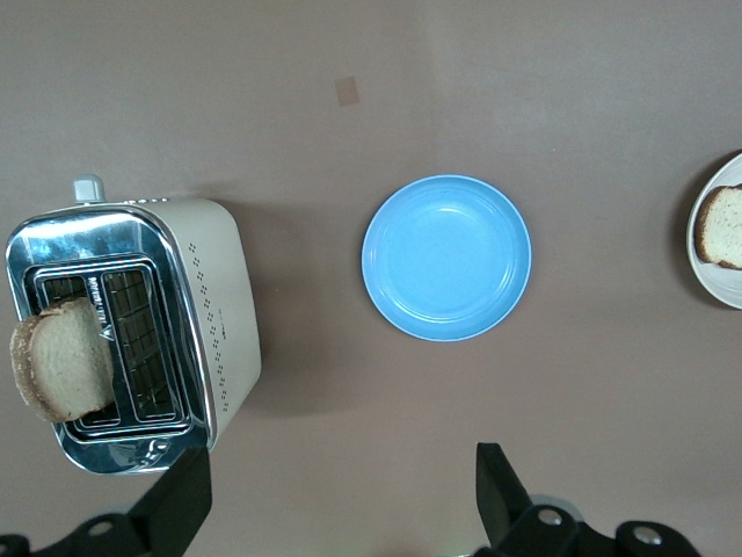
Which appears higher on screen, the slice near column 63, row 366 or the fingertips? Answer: the slice near column 63, row 366
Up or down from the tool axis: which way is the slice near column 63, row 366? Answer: down
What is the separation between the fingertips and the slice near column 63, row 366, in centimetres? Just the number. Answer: 32.4
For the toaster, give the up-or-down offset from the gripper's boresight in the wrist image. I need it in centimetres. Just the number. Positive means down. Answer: -5.8
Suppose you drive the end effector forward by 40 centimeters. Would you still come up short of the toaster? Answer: no
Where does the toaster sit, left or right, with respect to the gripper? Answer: left
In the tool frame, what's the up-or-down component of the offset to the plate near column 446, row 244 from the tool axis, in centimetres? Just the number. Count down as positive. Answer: -7.6
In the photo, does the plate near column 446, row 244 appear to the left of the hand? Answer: no
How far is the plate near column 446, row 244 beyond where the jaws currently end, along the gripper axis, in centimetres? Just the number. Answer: 38.4
